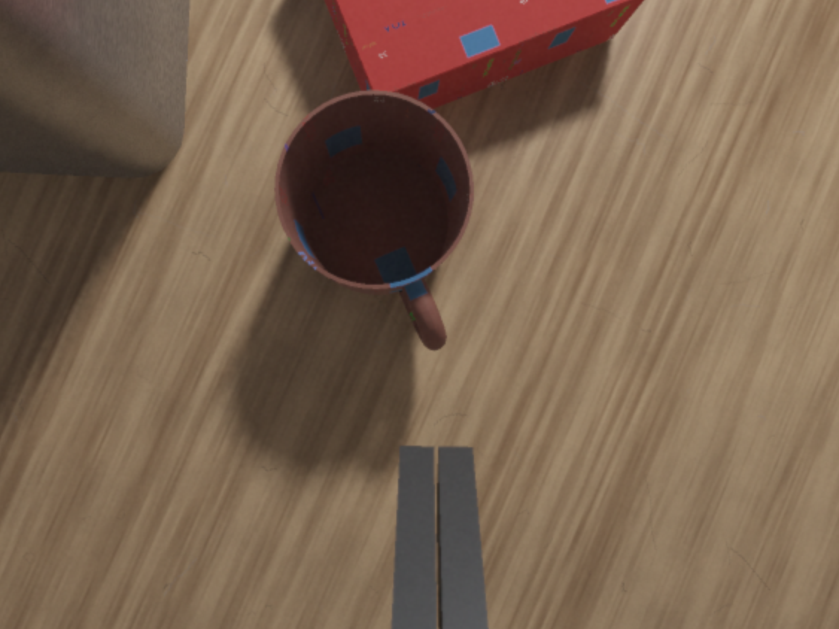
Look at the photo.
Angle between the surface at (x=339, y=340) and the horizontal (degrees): 0
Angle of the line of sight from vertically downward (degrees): 3
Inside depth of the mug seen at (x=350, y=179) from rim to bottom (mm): 73
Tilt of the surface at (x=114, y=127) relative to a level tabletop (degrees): 90
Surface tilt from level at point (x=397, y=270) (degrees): 0
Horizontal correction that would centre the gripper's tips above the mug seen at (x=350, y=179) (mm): 78
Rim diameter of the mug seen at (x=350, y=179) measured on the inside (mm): 70
